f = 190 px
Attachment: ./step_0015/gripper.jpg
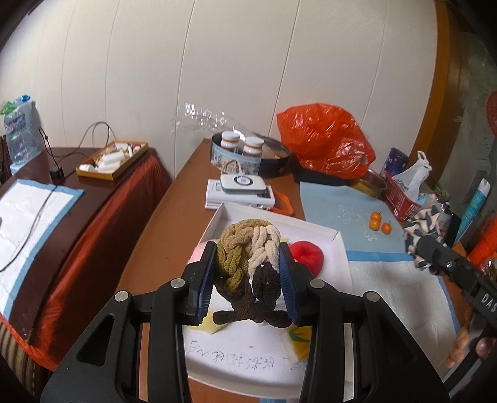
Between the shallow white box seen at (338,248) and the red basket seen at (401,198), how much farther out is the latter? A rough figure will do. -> My estimate is 173 mm.
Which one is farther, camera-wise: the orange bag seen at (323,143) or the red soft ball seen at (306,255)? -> The more distant is the orange bag.
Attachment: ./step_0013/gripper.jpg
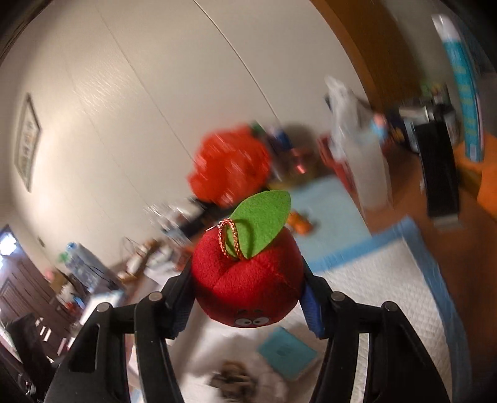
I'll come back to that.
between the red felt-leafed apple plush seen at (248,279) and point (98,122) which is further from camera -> That would be point (98,122).
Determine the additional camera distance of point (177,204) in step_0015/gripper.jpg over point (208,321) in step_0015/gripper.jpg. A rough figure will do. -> Point (177,204) in step_0015/gripper.jpg sits 200 mm further back.
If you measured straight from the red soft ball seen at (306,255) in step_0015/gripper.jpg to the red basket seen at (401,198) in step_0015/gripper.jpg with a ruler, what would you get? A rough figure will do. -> It comes to 510 mm.
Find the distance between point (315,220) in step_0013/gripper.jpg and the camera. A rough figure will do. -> Looks like 400 mm.
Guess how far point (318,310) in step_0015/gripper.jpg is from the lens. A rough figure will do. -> Estimated at 60 mm.
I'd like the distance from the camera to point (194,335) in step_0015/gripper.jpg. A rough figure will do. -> It's 196 mm away.
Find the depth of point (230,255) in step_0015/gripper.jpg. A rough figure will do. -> That's 103 mm.
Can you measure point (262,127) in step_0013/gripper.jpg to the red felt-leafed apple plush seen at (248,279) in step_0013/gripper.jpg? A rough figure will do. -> About 646 mm.
